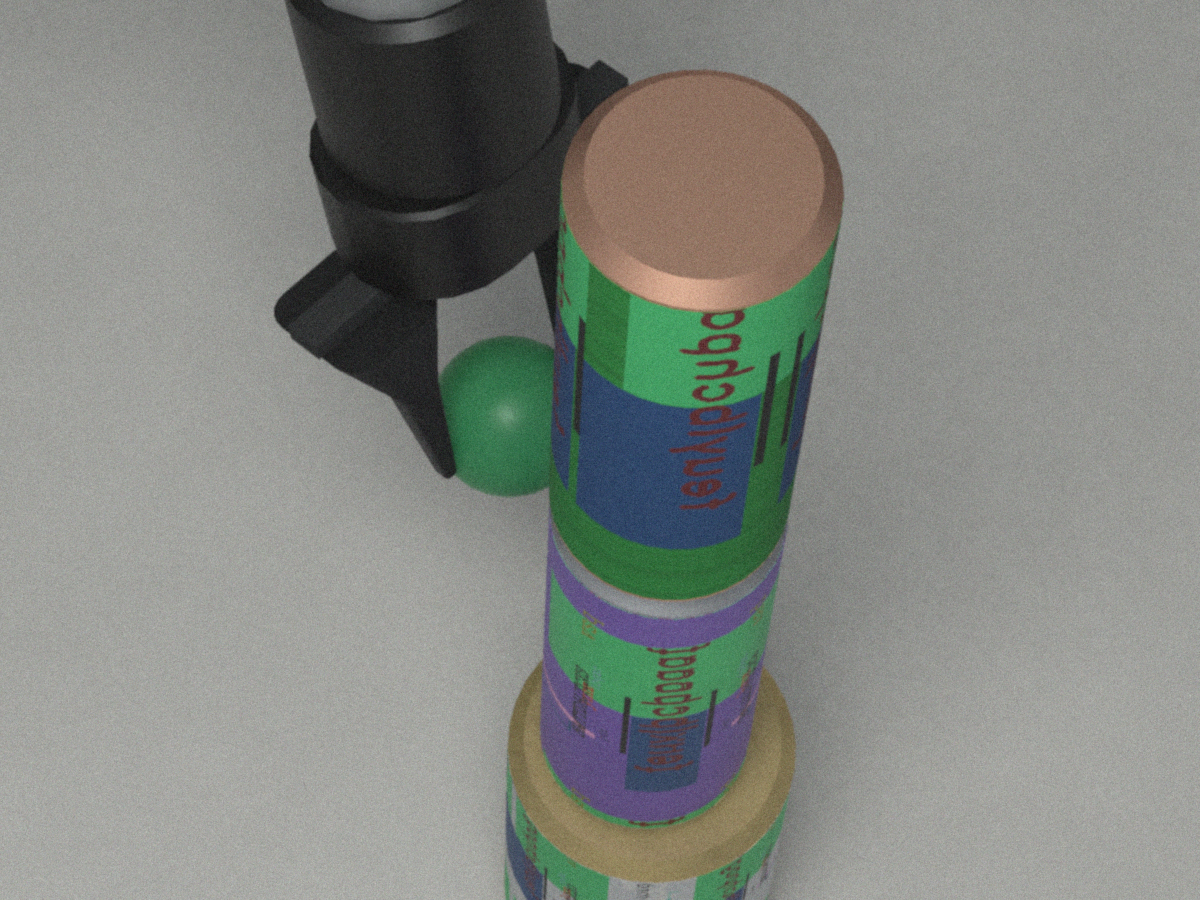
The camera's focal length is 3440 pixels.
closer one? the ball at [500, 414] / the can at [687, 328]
can
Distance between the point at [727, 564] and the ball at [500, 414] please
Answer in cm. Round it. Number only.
17
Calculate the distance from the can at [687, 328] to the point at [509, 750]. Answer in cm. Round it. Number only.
26
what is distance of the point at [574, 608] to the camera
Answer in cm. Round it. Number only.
77
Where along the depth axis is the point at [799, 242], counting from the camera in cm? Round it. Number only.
64
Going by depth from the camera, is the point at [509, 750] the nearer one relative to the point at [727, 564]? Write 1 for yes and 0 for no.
0
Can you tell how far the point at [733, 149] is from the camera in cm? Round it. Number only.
64
